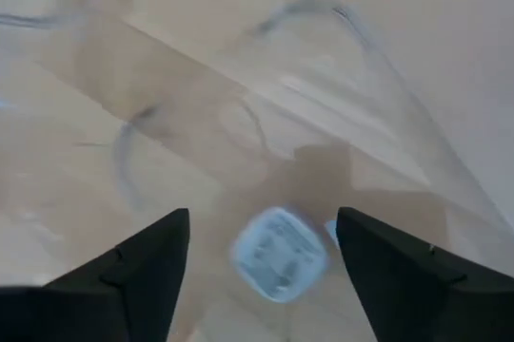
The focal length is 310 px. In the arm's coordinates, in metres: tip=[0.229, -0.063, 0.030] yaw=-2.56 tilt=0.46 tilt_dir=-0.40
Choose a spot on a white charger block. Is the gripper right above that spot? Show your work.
White charger block: at (278, 255)
Where the gripper would land: (269, 220)
Offset right in the picture: about 0.004 m
Offset up in the picture: about -0.012 m
Picture right, in the arm's axes = (cos(yaw), sin(yaw)) = (cos(-2.56), sin(-2.56)) = (-0.836, -0.549)
Picture up, in the arm's axes = (-sin(yaw), cos(yaw)) = (0.549, -0.836)
Move = offset right * picture right + offset up * picture up = 0.004 * (-0.836, -0.549) + (-0.012) * (0.549, -0.836) = (-0.010, 0.008) m
New position = tip + move = (0.229, -0.063) + (-0.010, 0.008) = (0.219, -0.055) m
Length of the move = sqrt((-0.010)^2 + 0.008^2) = 0.013 m
Lined up (within 0.02 m)? 0.013 < 0.02, so yes
